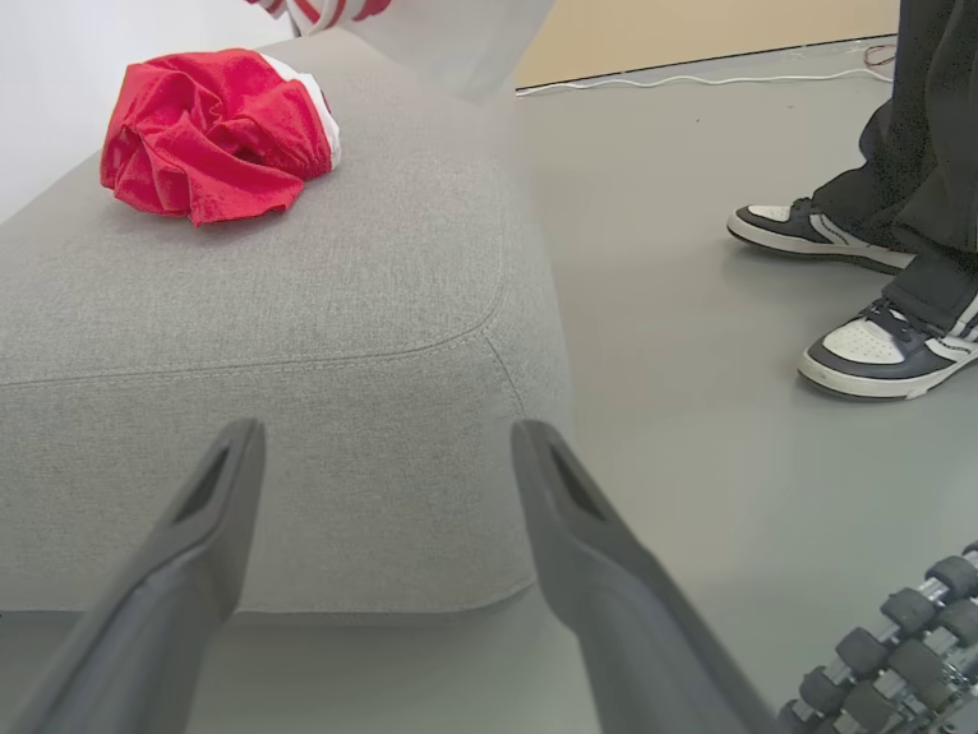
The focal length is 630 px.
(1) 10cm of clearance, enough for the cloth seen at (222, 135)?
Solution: No
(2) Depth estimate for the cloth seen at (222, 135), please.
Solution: 44.7cm
